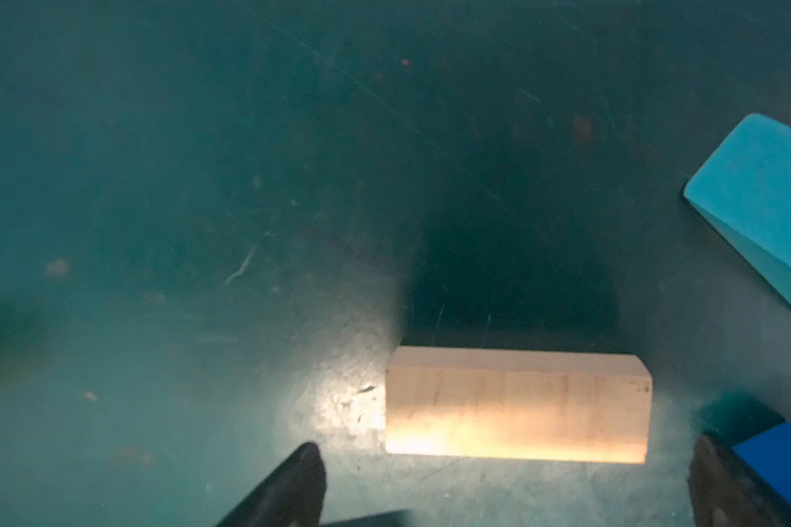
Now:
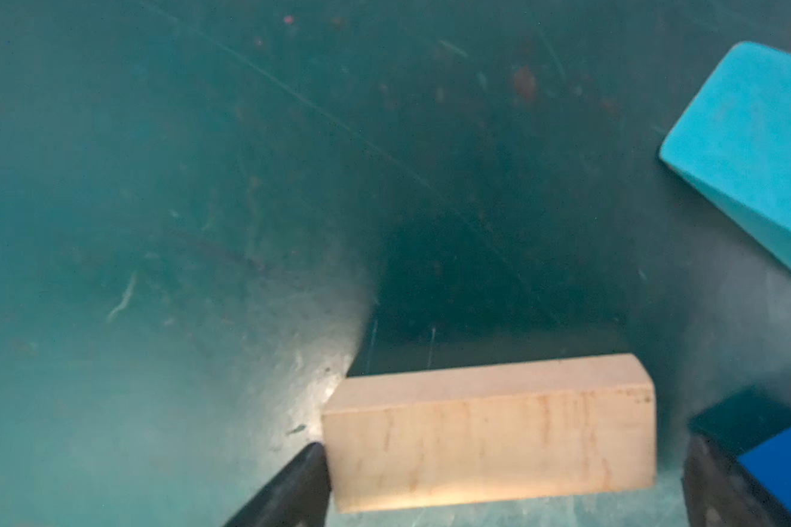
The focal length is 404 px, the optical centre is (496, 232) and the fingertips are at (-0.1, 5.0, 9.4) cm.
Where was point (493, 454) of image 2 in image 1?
[520, 419]
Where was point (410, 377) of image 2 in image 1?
[460, 350]
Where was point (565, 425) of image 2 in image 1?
[579, 402]
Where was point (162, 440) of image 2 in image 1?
[253, 387]
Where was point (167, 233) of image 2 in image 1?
[285, 218]
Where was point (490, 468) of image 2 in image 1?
[516, 430]
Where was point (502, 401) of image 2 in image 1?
[531, 376]
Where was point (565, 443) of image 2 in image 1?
[577, 417]
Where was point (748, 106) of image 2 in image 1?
[755, 162]
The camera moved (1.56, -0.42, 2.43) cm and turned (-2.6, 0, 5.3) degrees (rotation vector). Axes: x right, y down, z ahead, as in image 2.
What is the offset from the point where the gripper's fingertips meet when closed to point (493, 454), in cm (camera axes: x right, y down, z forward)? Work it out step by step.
Same point in image 1: (520, 419)
Lens distortion: small
Corrected for the turn = (520, 419) rotated by (2.6, 0, -5.3) degrees = (536, 394)
Shift in y = 394 - 454 = -60 px
Pixels from centre = 394 - 232 = 162 px
Depth = (focal length * move down - pixels from centre * move ahead) / shift = (404 * (-0.42) - 162 * 2.43) / (-60) = (-169.68 - 393.66) / (-60) = -563.34 / (-60) = 9.4 cm
Right of the camera: about -0.1 cm
Down from the camera: about 4.9 cm
Offset = (right, down, depth) - fingertips = (-0.1, 4.9, 9.4) - (-0.1, 5.0, 9.4) = (0.0, -0.1, 0.0) cm
Between the fingers? yes
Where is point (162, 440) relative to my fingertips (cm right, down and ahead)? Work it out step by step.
Same point in image 1: (253, 387)
Lens distortion: small
Corrected for the turn = (253, 387) rotated by (2.6, 0, -5.3) degrees = (271, 388)
Shift in x = 271 - 162 = 109 px
Pixels from centre = 271 - 496 = -225 px
Depth = (focal length * move right - pixels from centre * move ahead) / shift = (404 * 1.56 - (-225) * 2.43) / 109 = (630.24 - (-546.75)) / 109 = 1176.99 / 109 = 10.8 cm
Right of the camera: about -9.0 cm
Down from the camera: about 5.2 cm
Offset = (right, down, depth) - fingertips = (-9.0, 5.2, 10.8) - (-0.1, 5.0, 9.4) = (-8.9, 0.2, 1.4) cm
Between the fingers? no
